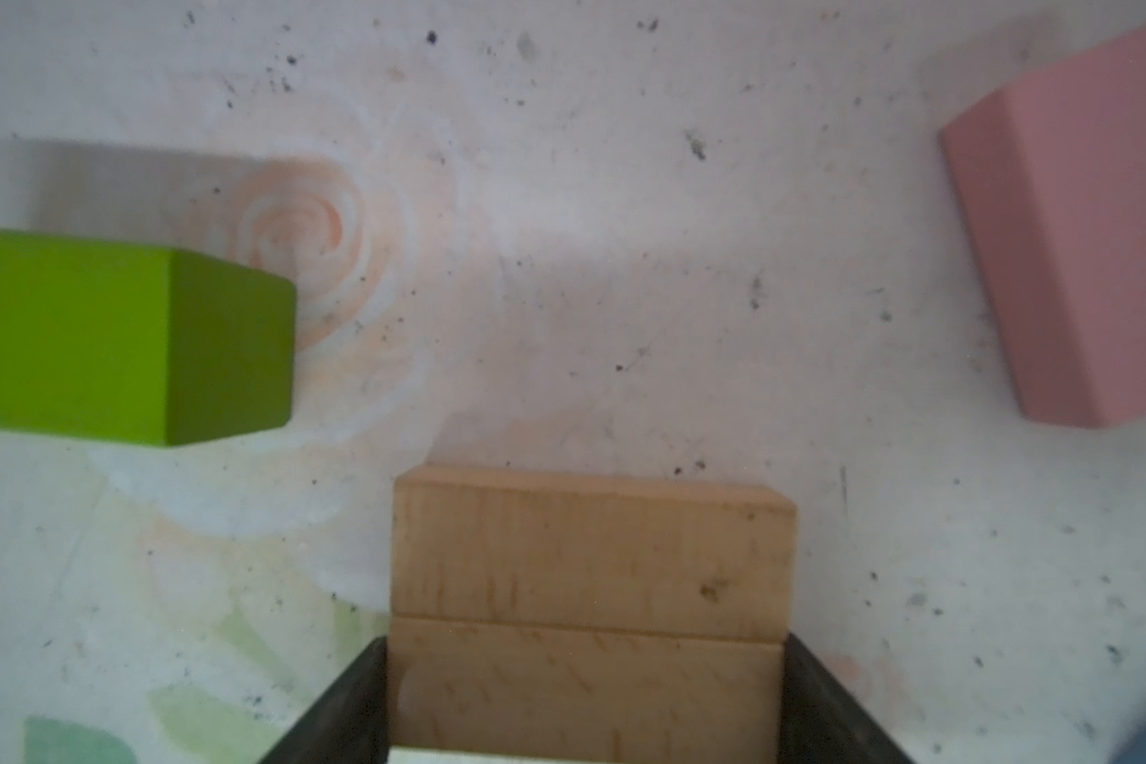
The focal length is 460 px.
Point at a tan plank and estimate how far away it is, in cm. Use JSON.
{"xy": [492, 689], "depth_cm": 8.5}
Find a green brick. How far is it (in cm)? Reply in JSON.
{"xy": [109, 341], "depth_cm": 7.0}
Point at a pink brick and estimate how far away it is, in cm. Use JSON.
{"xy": [1072, 153], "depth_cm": 7.9}
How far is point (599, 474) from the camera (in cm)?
9.9
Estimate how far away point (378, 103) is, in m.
0.096
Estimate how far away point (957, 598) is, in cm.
9.9
